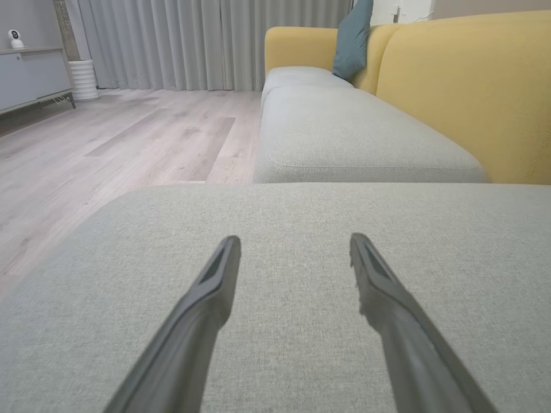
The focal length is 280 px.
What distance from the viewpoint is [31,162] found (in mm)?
1516

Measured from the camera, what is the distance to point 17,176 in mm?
1369

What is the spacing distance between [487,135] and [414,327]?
0.840m

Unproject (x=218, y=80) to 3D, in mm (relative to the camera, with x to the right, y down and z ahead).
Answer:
(-693, -1556, 3563)

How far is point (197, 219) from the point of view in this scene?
1.184 ft

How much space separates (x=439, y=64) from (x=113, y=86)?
3.817 m

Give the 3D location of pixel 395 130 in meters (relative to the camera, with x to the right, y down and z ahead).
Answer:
(0.329, -0.208, 0.753)

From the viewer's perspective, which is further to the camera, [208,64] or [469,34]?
[208,64]

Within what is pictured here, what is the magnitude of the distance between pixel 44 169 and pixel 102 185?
0.419 m

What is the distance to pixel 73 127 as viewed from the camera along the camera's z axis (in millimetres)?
2091

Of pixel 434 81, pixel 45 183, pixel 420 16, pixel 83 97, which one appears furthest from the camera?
pixel 83 97

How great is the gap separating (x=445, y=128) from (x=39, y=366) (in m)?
1.048

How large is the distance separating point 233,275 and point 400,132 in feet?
2.562

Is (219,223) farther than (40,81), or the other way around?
(40,81)

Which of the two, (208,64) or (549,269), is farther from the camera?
(208,64)

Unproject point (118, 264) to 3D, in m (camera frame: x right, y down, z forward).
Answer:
(-0.163, 0.060, 0.297)

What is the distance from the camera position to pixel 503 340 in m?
0.199

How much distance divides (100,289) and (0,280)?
0.811 m

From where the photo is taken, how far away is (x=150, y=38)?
10.950 feet

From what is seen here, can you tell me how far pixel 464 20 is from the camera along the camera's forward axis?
0.868 metres

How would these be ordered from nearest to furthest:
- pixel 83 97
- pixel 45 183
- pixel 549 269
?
pixel 549 269, pixel 45 183, pixel 83 97

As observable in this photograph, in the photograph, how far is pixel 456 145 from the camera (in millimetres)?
737

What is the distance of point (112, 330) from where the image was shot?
22.6cm
